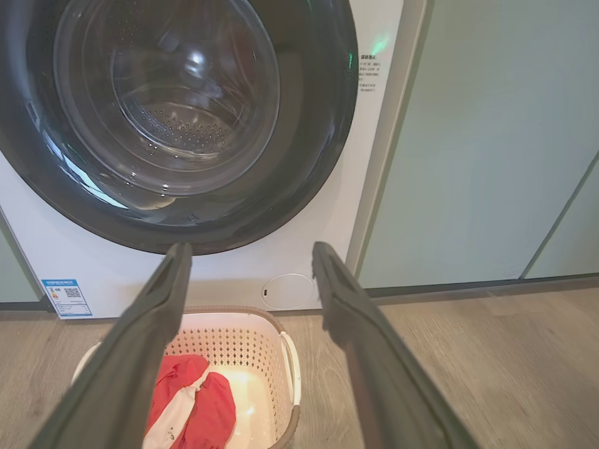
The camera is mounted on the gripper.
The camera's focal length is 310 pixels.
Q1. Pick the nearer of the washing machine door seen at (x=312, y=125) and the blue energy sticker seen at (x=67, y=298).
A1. Looks like the washing machine door.

